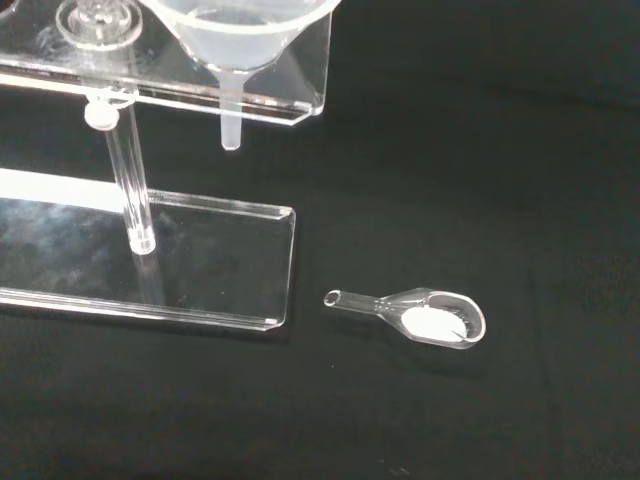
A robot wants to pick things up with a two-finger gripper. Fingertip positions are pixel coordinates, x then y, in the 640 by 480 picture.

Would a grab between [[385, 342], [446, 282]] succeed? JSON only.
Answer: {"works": false, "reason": "slips"}

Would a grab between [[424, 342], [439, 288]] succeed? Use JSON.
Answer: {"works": true}

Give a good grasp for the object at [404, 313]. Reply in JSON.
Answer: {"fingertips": [[425, 352], [438, 279]]}

